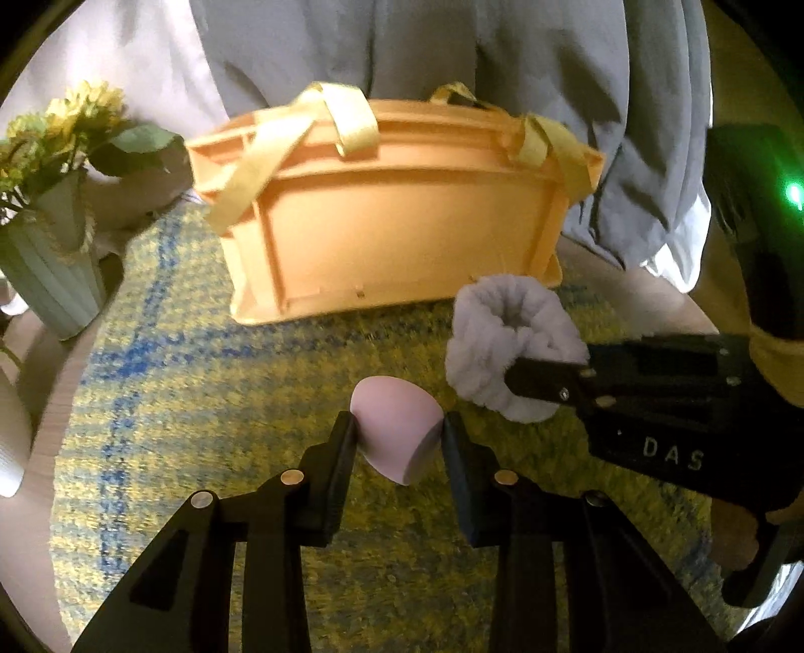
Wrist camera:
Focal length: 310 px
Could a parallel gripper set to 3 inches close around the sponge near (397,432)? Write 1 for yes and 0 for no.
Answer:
1
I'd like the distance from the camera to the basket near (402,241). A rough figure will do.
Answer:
Close to 8 inches.
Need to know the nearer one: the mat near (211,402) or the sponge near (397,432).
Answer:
the sponge
